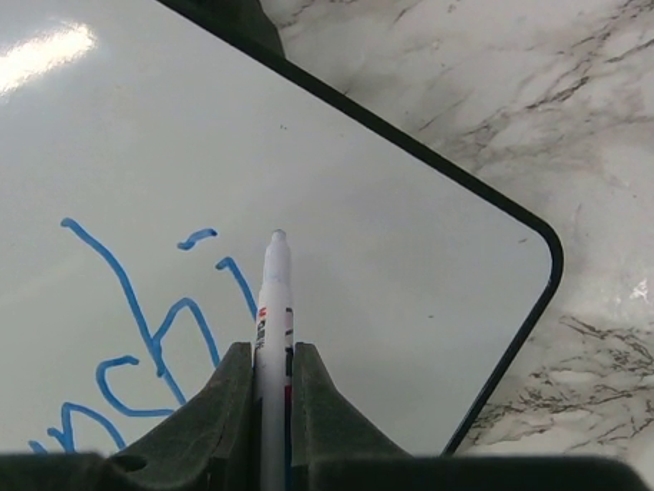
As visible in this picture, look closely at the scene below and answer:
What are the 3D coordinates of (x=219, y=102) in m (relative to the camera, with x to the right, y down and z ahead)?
(-0.038, -0.050, 0.199)

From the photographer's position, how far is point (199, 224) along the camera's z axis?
20.7 centimetres

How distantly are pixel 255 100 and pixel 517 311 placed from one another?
144mm

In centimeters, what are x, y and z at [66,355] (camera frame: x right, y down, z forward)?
(-9.9, 4.2, 20.5)

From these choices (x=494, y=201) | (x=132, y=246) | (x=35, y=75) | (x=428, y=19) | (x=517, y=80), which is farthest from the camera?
(x=428, y=19)

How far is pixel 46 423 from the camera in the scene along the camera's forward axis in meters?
0.209

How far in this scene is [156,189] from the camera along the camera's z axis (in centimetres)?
20.0

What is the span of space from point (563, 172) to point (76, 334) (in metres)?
0.233

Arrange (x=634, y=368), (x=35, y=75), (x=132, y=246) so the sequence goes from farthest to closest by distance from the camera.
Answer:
(x=634, y=368), (x=132, y=246), (x=35, y=75)

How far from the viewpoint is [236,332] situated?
221mm

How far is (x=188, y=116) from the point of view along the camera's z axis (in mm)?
197

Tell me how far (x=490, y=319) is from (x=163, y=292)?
0.140 m

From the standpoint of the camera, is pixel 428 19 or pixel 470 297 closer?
pixel 470 297

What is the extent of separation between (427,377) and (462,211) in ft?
0.244

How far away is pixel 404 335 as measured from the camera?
0.787ft

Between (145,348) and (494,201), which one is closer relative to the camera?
(145,348)

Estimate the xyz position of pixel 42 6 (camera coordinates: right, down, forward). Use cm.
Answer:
(-9.1, -7.6, 17.9)

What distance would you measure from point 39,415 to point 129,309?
5.6 cm

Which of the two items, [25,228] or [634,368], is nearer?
[25,228]

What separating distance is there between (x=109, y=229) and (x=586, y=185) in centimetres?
21.8

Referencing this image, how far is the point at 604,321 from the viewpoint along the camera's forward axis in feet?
0.868

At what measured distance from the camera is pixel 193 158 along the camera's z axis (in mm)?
201

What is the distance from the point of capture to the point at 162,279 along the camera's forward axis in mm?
208
